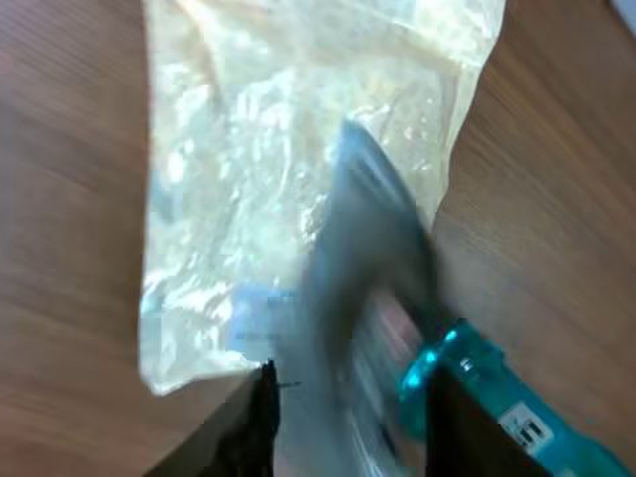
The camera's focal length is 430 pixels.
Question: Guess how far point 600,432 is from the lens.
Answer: roughly 0.364 m

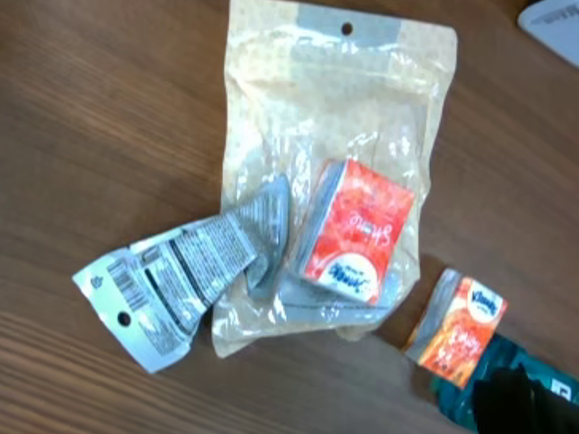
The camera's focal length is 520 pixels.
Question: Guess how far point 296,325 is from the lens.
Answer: roughly 0.338 m

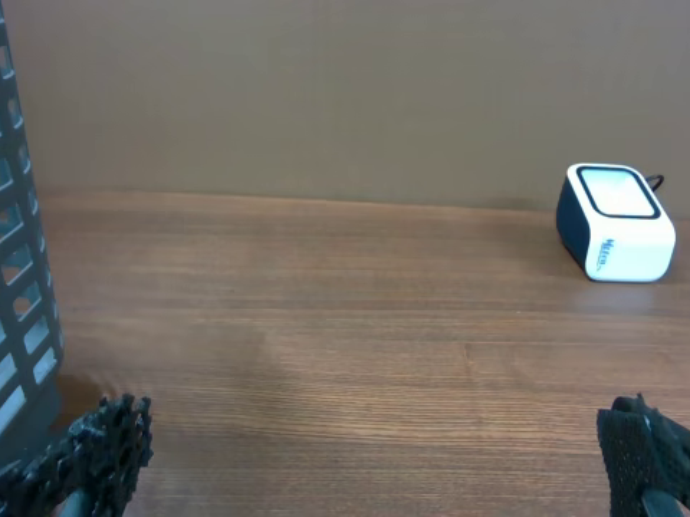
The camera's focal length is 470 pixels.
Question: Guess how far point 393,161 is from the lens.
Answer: roughly 0.603 m

